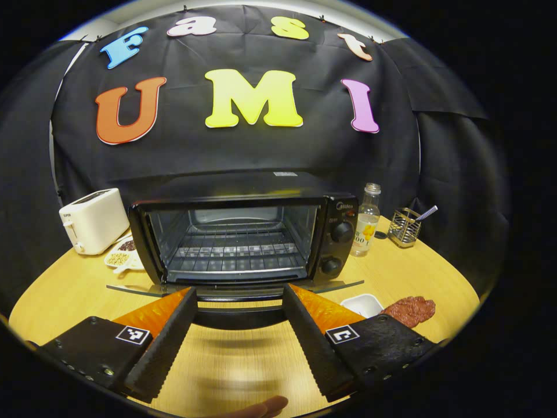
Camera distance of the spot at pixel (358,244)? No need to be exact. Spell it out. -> Thirty-eight centimetres.
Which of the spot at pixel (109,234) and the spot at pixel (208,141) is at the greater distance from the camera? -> The spot at pixel (208,141).
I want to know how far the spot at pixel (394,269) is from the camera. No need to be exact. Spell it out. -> Thirty-four centimetres.
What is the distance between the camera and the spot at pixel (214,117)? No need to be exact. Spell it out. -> Fifty centimetres.
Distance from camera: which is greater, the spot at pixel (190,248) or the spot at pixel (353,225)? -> The spot at pixel (190,248).
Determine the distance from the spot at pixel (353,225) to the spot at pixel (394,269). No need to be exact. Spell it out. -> Twenty-two centimetres.
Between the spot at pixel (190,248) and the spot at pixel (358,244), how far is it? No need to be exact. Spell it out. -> Thirty-six centimetres.
